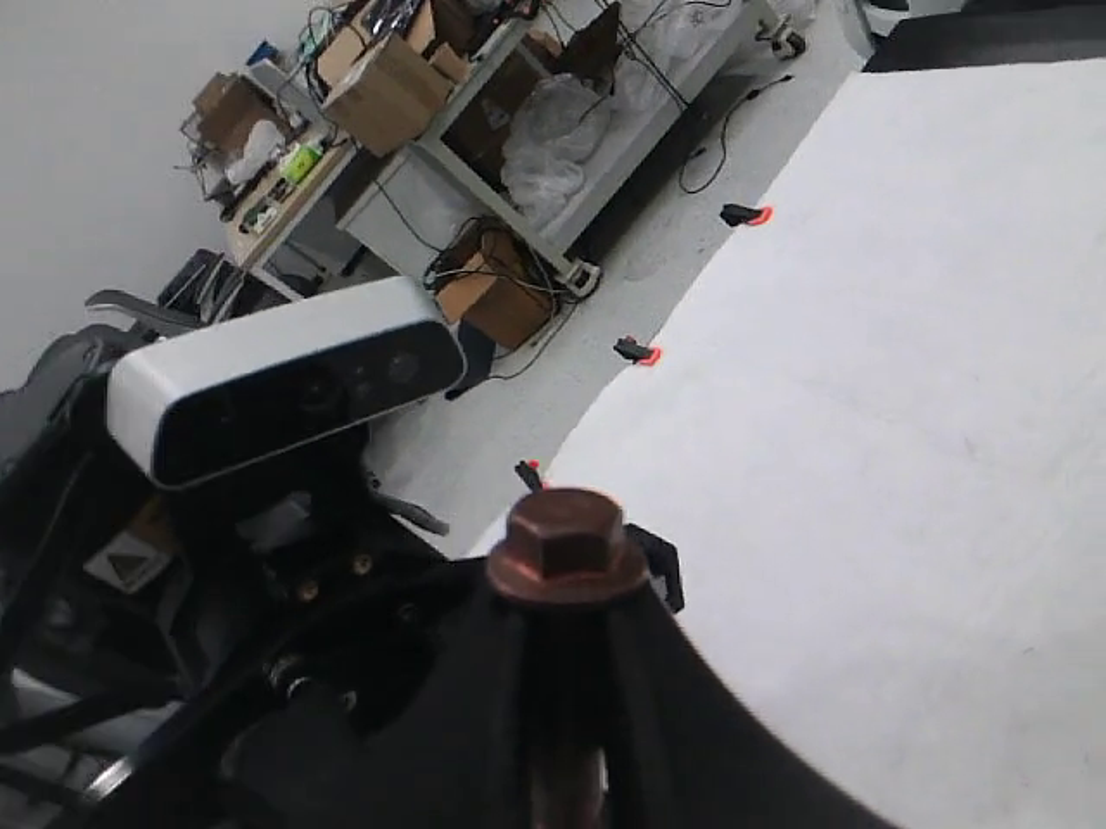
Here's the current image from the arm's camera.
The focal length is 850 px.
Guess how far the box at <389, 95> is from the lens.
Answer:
Close to 2.244 m.
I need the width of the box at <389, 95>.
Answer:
It measures about 0.242 m.
